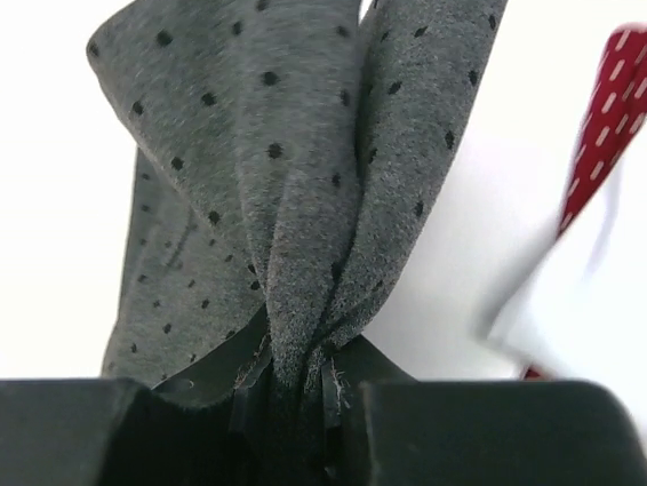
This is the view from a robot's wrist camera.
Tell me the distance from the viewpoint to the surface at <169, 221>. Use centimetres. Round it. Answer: 20
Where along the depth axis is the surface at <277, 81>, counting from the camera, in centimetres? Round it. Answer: 11
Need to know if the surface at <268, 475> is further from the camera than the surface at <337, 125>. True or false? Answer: False
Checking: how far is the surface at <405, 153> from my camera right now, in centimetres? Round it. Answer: 10
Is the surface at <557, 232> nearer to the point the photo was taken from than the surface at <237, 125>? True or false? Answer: False
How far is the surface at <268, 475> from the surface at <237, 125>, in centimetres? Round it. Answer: 8
